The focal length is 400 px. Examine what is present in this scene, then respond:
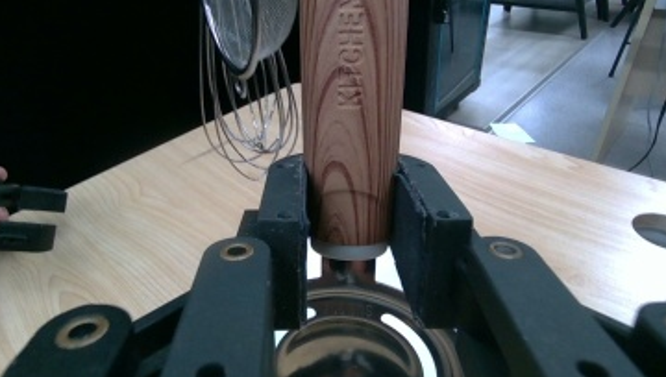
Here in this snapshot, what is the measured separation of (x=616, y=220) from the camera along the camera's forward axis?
14.80 inches

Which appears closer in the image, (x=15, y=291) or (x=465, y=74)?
(x=15, y=291)

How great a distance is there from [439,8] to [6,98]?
1.321m

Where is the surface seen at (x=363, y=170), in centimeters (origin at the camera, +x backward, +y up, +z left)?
(-9.4, 0.4, -0.7)

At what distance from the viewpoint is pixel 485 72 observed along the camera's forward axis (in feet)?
7.761

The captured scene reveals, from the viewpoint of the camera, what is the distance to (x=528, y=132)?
1790 millimetres

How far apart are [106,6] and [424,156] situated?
846mm

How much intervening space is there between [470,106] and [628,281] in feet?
6.043

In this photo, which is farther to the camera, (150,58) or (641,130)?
(641,130)

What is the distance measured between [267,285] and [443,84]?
1880mm

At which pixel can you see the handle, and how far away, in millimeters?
(354, 95), 90 millimeters

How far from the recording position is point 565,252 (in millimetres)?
351

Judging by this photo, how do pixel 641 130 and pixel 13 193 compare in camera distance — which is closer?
pixel 13 193

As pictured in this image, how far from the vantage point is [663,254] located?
34.0 cm

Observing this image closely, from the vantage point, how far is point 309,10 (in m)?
0.087

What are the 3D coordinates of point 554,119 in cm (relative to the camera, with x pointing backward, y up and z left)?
(-186.1, 32.1, -102.1)

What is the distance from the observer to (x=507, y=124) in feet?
6.086

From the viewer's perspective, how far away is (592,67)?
7.517 feet
